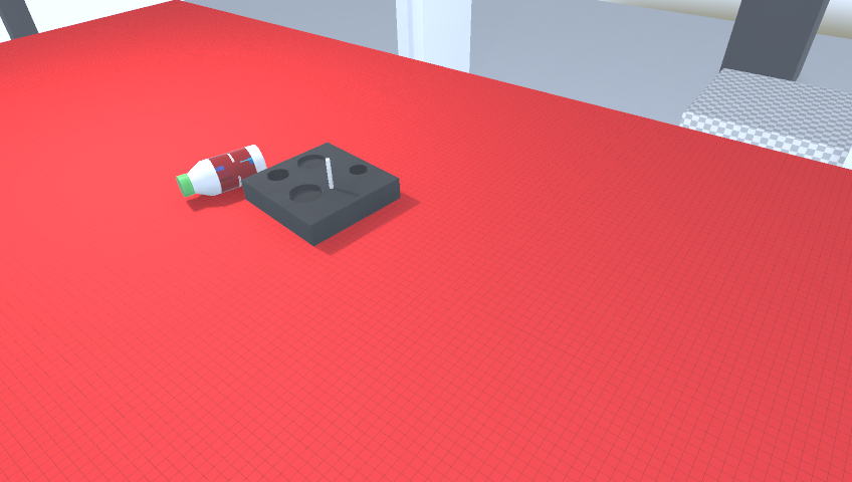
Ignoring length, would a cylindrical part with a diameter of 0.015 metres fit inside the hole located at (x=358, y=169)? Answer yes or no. yes
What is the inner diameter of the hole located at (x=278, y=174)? 0.032 metres
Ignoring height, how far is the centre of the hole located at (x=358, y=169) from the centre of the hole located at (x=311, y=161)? 0.073 metres
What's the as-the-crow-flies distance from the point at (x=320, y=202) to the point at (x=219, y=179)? 0.158 metres
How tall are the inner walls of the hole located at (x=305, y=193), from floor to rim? 0.009 metres
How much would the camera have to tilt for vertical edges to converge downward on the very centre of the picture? 52°
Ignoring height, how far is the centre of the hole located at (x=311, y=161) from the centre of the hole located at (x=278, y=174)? 0.053 metres
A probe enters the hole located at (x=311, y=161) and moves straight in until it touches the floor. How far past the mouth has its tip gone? 0.007 metres
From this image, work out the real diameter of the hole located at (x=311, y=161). 0.042 metres
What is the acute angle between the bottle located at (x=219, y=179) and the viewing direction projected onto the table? 55°
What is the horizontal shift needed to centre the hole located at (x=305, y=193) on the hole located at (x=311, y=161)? 0.083 metres
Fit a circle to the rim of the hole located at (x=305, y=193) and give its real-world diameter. 0.045 metres
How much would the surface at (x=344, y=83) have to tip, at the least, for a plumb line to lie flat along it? 90°
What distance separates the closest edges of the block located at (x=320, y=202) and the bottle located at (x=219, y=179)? 0.011 metres
